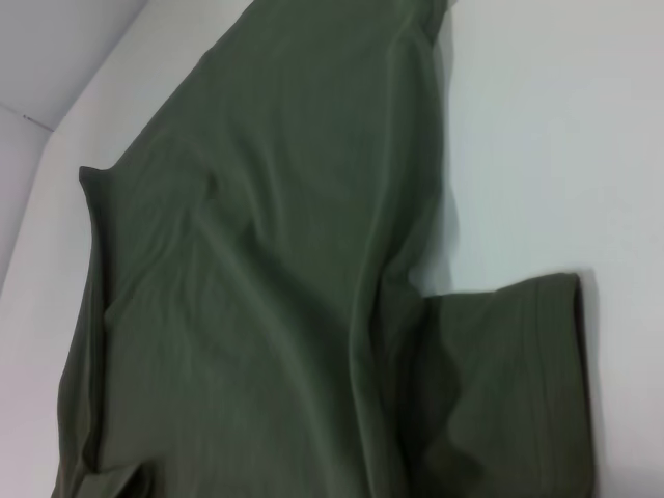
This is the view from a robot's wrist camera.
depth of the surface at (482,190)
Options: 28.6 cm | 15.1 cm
28.6 cm

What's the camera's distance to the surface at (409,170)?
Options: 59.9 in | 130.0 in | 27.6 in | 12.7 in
12.7 in

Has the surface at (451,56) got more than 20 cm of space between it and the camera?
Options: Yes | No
Yes

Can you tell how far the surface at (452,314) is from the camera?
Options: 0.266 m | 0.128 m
0.266 m

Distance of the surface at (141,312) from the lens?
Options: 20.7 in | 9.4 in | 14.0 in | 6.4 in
20.7 in

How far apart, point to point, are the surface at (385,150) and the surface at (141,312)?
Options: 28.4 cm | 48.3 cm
28.4 cm

